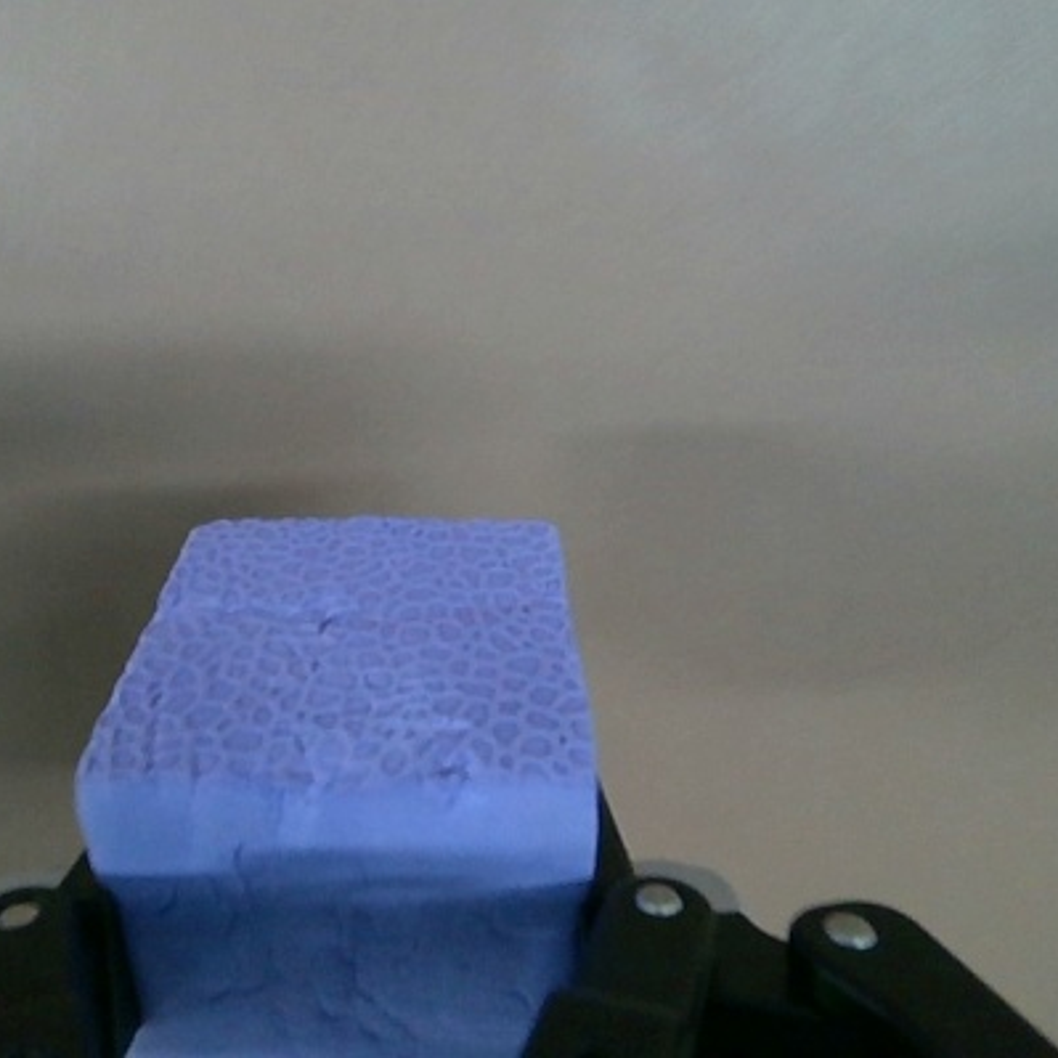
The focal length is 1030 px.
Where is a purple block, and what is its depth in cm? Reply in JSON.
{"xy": [340, 767], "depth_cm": 11.1}
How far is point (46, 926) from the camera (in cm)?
11.0
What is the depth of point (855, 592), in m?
0.295
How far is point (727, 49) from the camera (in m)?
0.265
